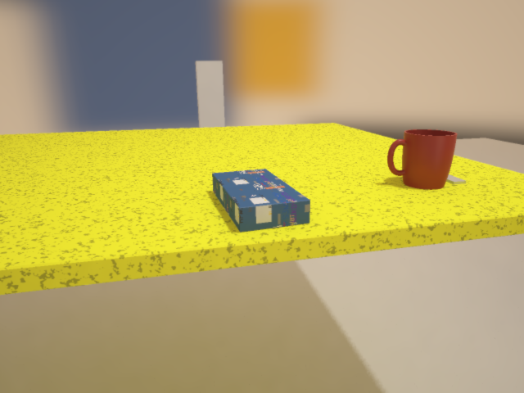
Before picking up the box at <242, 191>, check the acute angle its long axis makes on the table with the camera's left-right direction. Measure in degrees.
72 degrees
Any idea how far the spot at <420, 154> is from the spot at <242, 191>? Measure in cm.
30.2 centimetres
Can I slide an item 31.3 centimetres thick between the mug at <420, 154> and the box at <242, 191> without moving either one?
No
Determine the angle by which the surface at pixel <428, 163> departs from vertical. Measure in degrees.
4 degrees
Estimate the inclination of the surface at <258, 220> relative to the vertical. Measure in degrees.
0 degrees
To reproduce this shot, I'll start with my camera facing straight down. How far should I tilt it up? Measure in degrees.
72 degrees
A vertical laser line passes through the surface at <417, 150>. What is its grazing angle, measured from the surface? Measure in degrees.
1 degree
